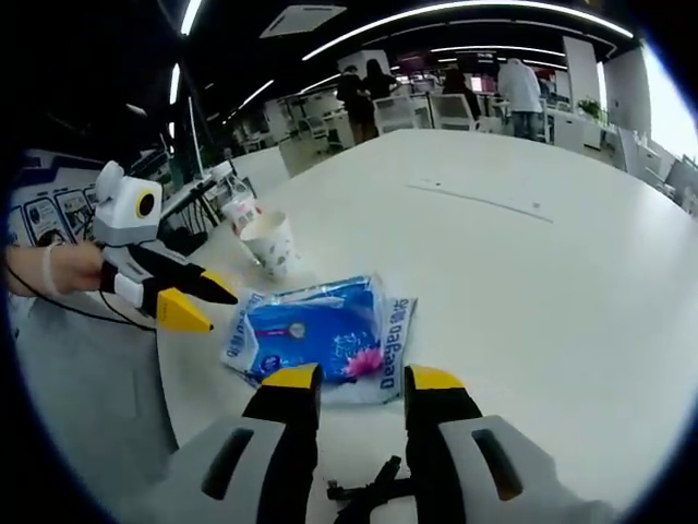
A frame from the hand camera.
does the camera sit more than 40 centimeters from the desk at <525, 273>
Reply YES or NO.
NO
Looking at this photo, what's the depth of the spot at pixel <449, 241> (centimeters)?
About 29.1 centimeters from the camera.
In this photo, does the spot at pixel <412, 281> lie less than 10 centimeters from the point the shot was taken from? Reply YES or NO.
NO
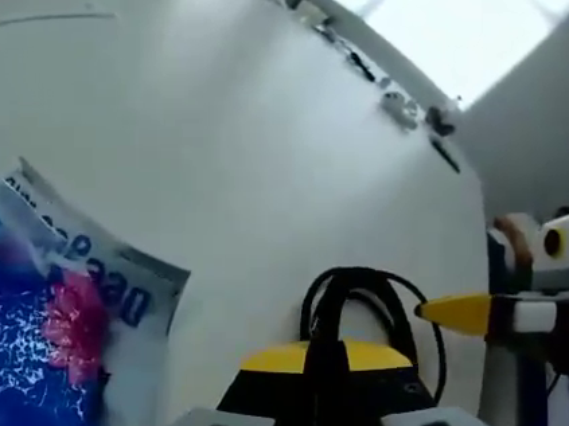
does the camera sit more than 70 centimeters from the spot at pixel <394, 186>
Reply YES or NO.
NO
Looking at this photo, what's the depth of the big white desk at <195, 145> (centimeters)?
About 19.0 centimeters from the camera.
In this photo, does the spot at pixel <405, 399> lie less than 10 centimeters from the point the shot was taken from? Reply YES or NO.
YES
